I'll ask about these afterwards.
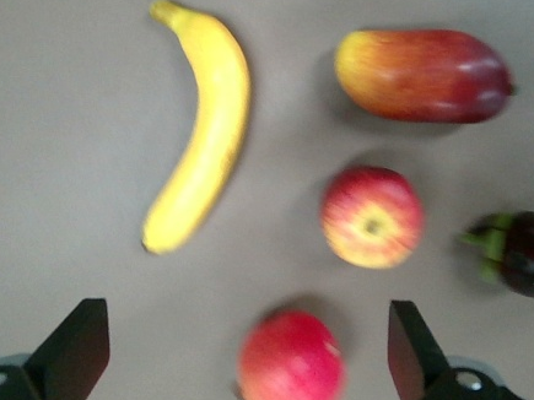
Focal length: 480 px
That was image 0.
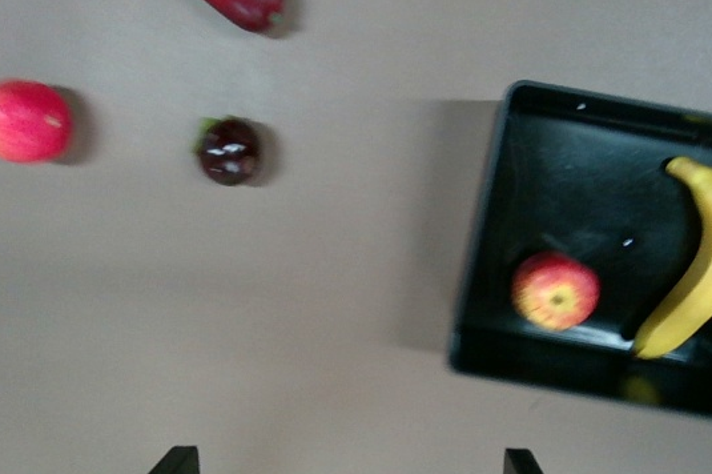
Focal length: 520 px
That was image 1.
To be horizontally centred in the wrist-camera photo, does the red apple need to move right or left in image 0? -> Left
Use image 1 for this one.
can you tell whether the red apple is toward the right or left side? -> Right
